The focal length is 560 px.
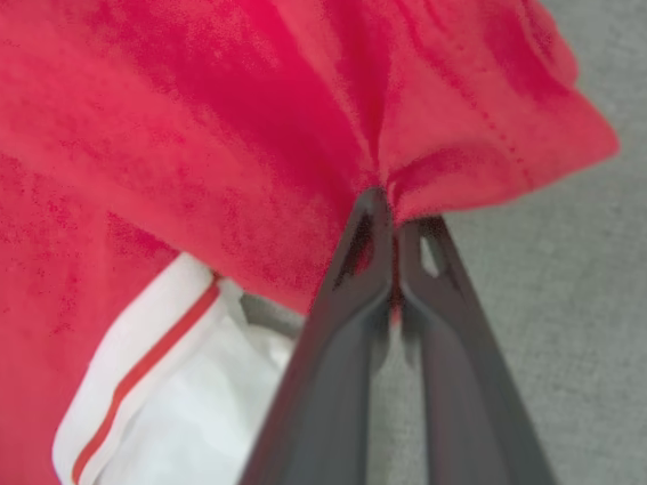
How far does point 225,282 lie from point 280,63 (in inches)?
2.42

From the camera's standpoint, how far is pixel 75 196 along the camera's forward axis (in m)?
0.16

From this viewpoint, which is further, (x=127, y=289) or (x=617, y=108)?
(x=127, y=289)

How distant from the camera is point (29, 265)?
169 mm

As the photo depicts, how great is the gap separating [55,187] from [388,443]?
118 millimetres

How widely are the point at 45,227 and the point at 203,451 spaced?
0.255 ft

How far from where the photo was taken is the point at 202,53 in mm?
135

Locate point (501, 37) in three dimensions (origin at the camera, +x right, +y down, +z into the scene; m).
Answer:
(0.041, -0.047, 0.121)

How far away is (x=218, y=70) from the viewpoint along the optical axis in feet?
0.44

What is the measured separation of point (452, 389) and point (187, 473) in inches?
5.18

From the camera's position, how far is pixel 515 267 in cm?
14.9

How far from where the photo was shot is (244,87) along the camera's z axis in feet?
0.43

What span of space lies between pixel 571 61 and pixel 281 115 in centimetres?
7.0

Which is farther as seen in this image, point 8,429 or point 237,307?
point 8,429

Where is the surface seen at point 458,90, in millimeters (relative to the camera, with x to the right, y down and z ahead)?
(31, -35, 123)

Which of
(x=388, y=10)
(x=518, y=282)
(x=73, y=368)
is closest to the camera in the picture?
(x=388, y=10)

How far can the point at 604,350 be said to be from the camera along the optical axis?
6.19 inches

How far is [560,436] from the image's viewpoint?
17.2 centimetres

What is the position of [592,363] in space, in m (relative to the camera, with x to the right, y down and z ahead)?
(0.078, 0.035, 0.159)

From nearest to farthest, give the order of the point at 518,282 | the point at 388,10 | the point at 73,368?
the point at 388,10 < the point at 518,282 < the point at 73,368

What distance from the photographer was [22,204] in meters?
0.16

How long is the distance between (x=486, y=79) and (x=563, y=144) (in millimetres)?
26

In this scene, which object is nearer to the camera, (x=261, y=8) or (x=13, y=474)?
(x=261, y=8)
